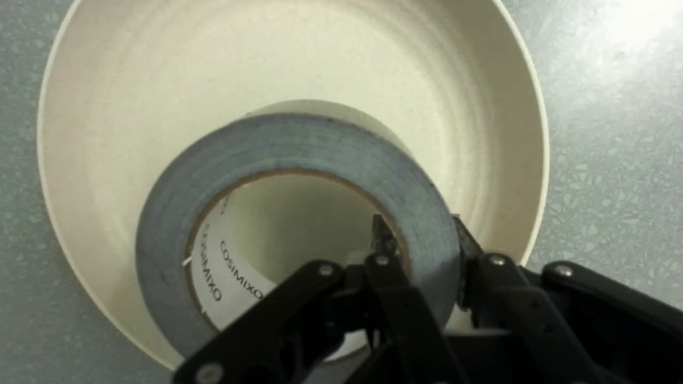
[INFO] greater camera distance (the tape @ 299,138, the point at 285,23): point at 285,23
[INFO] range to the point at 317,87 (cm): 21.3
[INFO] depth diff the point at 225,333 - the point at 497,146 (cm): -10.5
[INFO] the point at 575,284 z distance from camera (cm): 11.2
